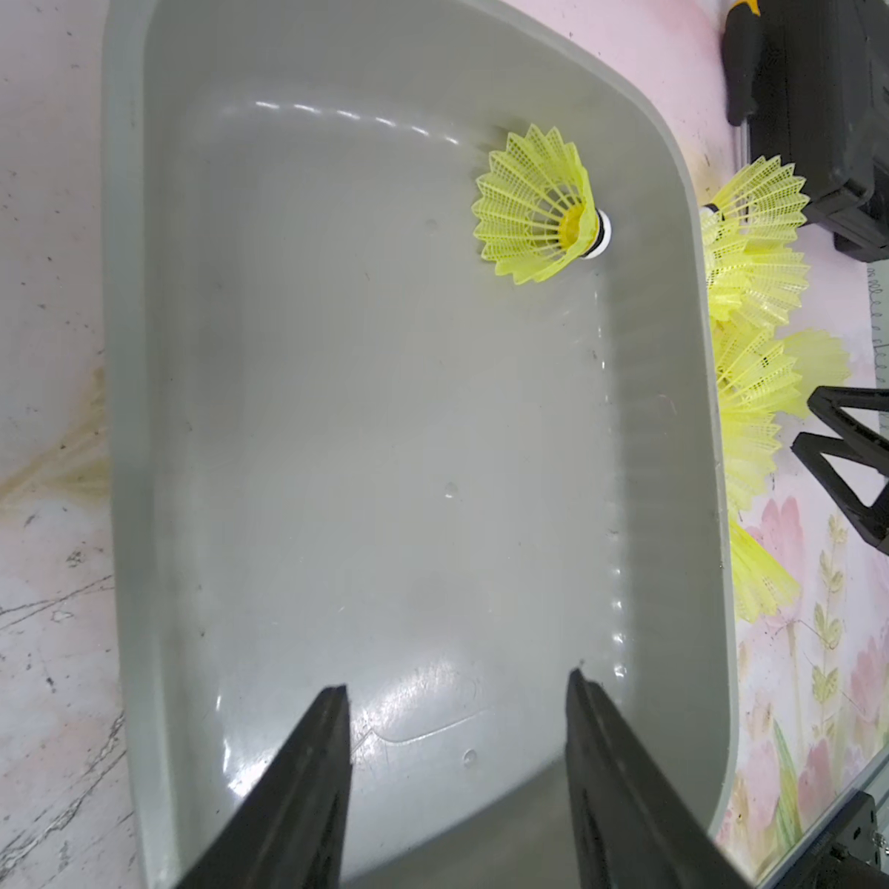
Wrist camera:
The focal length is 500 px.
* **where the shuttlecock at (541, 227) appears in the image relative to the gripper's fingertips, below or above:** above
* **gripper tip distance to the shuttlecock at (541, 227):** 8.5 in
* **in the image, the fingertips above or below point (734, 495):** below
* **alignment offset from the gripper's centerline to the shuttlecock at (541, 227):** 1.6 in right; 2.4 in up
